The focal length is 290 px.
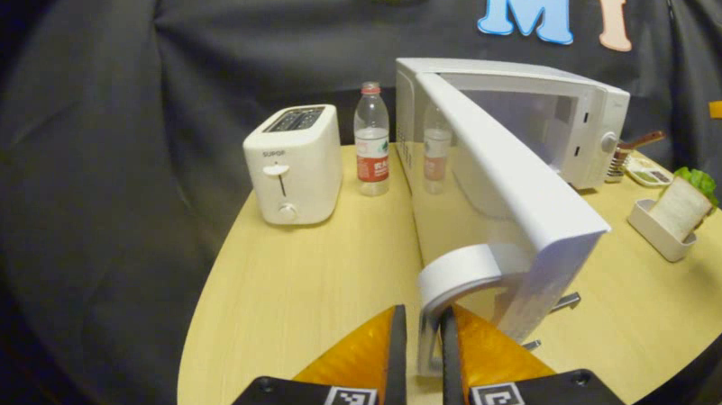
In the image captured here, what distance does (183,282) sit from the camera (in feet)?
2.264

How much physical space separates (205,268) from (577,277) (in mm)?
972

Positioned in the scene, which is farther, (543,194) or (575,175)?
(575,175)

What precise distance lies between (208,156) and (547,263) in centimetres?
87.4

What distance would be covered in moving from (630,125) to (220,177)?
148.9 cm

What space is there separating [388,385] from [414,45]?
77.6 centimetres

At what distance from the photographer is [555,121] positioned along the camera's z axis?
48.6cm

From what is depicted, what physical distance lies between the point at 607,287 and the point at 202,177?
1.017 metres

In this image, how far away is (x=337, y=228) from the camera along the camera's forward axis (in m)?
0.502

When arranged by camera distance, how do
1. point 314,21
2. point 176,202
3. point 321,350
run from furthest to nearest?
1. point 176,202
2. point 314,21
3. point 321,350

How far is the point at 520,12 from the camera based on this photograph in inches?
22.35

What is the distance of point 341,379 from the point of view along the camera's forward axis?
0.084m

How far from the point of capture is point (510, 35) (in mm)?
612

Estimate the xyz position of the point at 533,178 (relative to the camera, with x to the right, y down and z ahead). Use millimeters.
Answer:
(77, -12, 113)

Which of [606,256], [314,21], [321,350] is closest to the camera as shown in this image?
[321,350]

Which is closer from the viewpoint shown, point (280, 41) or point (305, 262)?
point (305, 262)

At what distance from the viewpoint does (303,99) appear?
69.3 cm

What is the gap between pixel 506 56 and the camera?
0.654m

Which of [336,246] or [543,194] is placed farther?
[336,246]

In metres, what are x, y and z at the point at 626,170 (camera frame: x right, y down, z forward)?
(0.728, -0.090, 0.545)

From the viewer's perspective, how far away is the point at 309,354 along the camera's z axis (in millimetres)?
291

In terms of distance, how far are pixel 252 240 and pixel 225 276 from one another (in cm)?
9.8

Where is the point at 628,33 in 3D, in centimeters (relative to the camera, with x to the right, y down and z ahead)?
(93.6, -70.4, 51.2)
